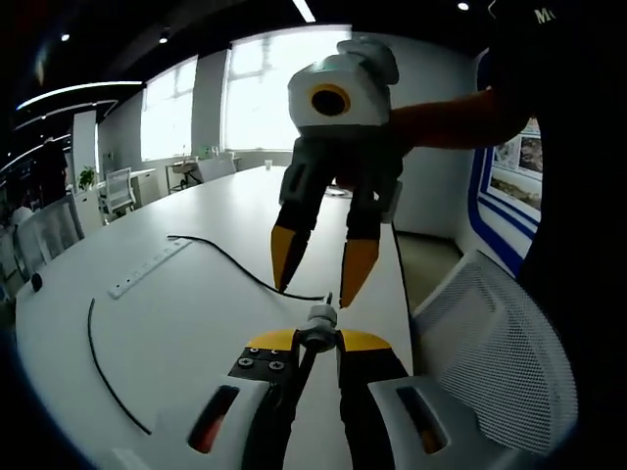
<question>Estimate the distance between the camera and the spot at pixel column 466, row 357. Roughly is fine.</question>
<answer>18 centimetres</answer>
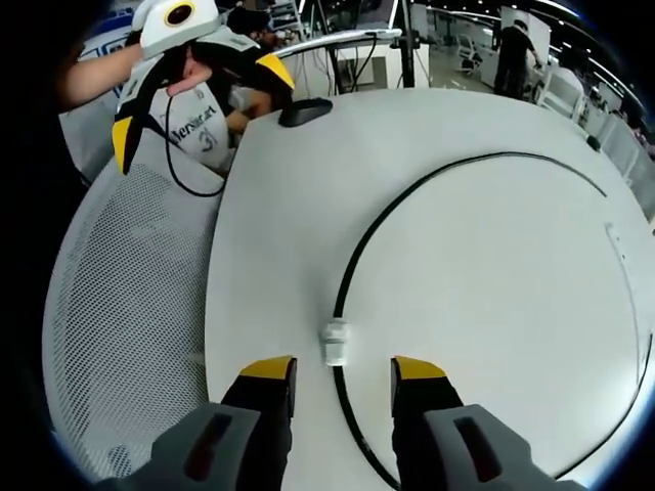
<question>Estimate the distance between the camera and the spot at pixel column 466, row 239. Roughly is fine.</question>
<answer>16 centimetres</answer>
